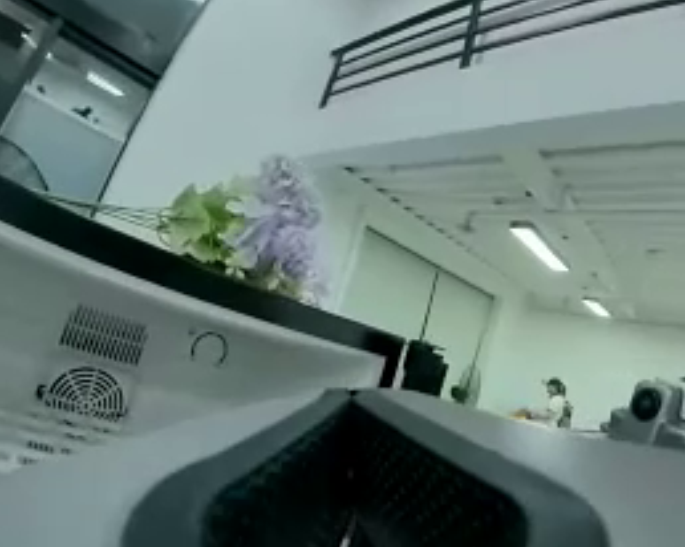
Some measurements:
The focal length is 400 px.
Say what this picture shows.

A tilted view of a bright white indoor space shows purple and green flowers on top of a large dark-edged panel, with a person sitting in the background.

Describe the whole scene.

The tilted view shows a white room with a black railing above and lit ceiling lights at the right. Purple and green flowers lie along the top of a pale panel with vents and a dark edge, and a dark gripper part fills the bottom. A person sits in the background, near a grey device with a round black lens at the right edge.

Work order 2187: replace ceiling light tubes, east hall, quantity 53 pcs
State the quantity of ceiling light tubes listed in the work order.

53 pcs

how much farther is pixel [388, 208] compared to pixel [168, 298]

3.95 metres behind.

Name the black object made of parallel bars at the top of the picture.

A railing

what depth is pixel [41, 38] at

It's 2.15 metres away.

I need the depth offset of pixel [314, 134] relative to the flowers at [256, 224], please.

Pixel [314, 134] is 2.85 metres farther back.

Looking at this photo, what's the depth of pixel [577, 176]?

About 2.48 metres.

